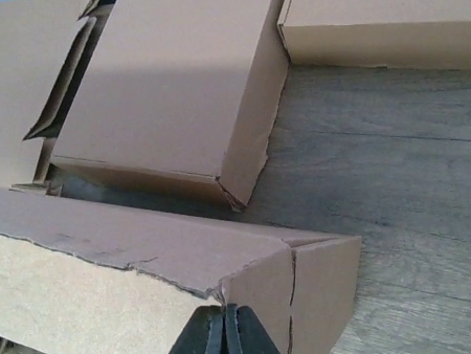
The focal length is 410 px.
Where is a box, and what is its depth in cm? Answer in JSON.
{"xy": [173, 112], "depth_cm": 35.0}
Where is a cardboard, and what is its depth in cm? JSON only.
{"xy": [62, 277], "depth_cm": 16.2}
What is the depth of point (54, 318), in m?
0.166
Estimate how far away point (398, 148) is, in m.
0.327
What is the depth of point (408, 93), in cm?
34.1
